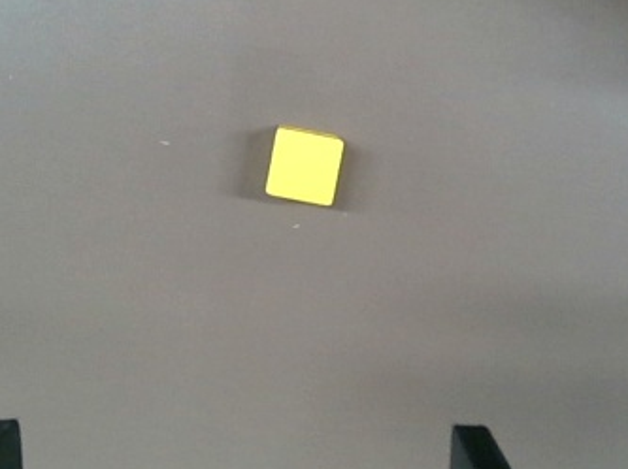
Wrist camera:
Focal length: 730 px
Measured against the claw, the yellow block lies right.
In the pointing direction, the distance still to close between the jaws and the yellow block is 14.6 inches.
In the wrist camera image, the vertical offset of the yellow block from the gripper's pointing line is 1.2 inches up.
